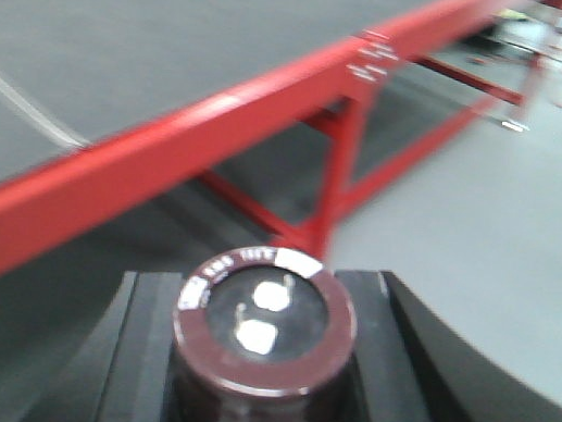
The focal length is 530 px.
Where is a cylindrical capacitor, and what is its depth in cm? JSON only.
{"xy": [265, 324], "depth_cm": 9.1}
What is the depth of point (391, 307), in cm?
10.0
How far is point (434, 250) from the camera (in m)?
1.53
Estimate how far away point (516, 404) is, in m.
0.07
